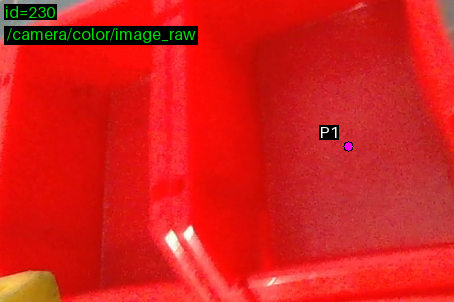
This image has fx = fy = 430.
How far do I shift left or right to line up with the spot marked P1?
4.0 cm to the right
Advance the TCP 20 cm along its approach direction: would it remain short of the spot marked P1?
No
